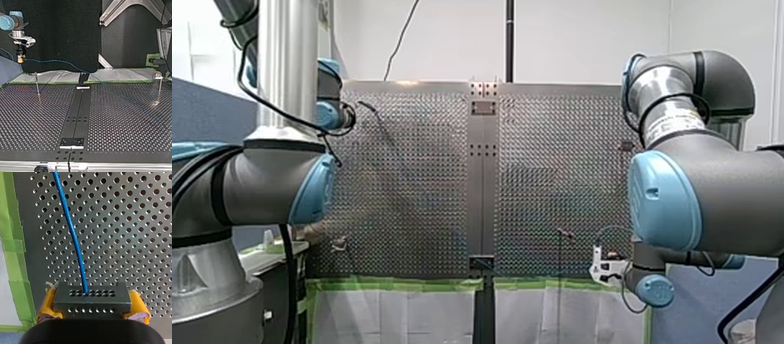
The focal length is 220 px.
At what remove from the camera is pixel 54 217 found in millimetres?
361

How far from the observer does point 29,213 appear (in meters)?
0.36

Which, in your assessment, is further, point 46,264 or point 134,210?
point 46,264

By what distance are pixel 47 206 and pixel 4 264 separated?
148mm

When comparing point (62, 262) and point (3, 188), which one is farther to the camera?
point (62, 262)

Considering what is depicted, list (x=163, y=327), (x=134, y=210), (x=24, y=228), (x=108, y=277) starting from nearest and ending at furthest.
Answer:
(x=134, y=210)
(x=24, y=228)
(x=108, y=277)
(x=163, y=327)

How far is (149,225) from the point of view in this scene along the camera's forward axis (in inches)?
13.67

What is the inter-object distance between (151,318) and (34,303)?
24.3 centimetres

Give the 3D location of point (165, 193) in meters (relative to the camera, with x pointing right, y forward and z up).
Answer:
(0.118, 0.323, 0.096)

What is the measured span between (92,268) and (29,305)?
16.6 cm

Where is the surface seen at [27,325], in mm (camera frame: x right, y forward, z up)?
(-131, 485, -153)

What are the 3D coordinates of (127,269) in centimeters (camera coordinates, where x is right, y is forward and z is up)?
(7.7, 39.3, -2.0)

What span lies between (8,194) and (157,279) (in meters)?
0.29

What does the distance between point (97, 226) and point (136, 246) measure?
7.5cm

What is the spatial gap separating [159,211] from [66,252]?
170 mm

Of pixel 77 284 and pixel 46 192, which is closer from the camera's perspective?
pixel 46 192

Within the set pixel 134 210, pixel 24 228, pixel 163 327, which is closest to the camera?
pixel 134 210

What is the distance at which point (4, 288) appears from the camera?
443 millimetres

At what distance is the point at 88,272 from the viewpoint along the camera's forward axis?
1.320 ft

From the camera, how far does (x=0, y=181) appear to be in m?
0.34

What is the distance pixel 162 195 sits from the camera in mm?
325

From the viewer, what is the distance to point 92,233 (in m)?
0.37

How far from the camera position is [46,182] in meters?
0.34
